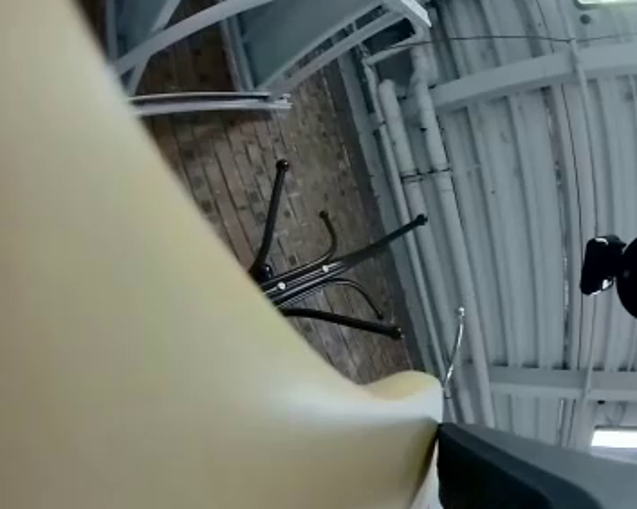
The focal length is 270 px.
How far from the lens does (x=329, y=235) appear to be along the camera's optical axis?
1280mm

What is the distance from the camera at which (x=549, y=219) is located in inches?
47.15

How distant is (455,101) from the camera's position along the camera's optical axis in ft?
4.120

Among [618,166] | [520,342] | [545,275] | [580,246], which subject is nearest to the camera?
[618,166]

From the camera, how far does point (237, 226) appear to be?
994mm

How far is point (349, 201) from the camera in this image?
1.405 metres

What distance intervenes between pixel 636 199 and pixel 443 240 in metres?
1.147

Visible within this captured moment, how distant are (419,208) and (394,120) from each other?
1.543 feet

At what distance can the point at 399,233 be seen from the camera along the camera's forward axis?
0.524m

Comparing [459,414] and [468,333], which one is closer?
[468,333]

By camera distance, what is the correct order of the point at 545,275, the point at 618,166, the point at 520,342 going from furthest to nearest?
the point at 520,342, the point at 545,275, the point at 618,166

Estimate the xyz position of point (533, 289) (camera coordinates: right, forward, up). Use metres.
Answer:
(1.367, 1.377, -0.202)

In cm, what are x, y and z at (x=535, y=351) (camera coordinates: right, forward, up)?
(153.3, 145.9, -68.9)

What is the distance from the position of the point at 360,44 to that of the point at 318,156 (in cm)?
68.8

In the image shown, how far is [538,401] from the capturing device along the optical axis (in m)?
1.523

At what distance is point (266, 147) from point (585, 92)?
4.605ft

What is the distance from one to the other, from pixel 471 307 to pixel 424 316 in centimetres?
37.1

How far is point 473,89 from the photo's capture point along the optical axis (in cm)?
114.3

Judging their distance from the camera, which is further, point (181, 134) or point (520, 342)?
point (520, 342)

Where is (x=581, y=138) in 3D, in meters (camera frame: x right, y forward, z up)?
(1.304, 0.951, 0.686)

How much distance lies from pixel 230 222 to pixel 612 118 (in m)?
1.838

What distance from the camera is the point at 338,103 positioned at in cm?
141.9

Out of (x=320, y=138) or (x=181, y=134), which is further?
(x=320, y=138)
